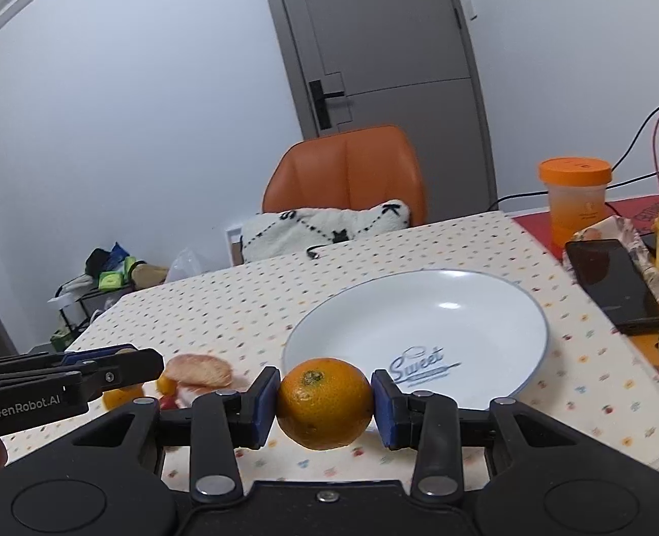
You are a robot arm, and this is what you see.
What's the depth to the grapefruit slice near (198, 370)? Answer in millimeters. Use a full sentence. The grapefruit slice near (198, 370) is at a depth of 315 millimeters.
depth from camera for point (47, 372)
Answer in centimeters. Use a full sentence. Seen from the camera, point (47, 372) lies at a depth of 13.6 centimeters.
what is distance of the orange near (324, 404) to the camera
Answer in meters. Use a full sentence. The estimated depth of the orange near (324, 404) from the camera is 0.117 meters.
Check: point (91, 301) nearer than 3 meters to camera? Yes.
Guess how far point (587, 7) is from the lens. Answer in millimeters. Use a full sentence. In camera coordinates, point (587, 7) has a depth of 643 millimeters.
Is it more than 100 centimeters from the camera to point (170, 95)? Yes.
